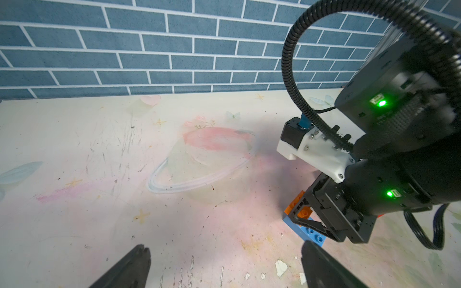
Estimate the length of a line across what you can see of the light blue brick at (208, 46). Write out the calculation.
Physical span ≈ 11.1 cm
Edge pixels: (194, 45), (235, 48)
Apparent span = √((235 − 194)² + (48 − 45)²) = 41 px
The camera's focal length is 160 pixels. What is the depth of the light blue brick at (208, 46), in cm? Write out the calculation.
Depth = focal length × physical span / apparent span = 160 × 11.1 / 41 = 43.3 cm
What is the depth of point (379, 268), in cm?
26.3
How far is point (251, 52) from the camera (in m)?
0.473
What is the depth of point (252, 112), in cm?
46.1
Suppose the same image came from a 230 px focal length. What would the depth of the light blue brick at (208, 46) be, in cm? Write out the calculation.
Depth = focal length × physical span / apparent span = 230 × 11.1 / 41 = 62.3 cm
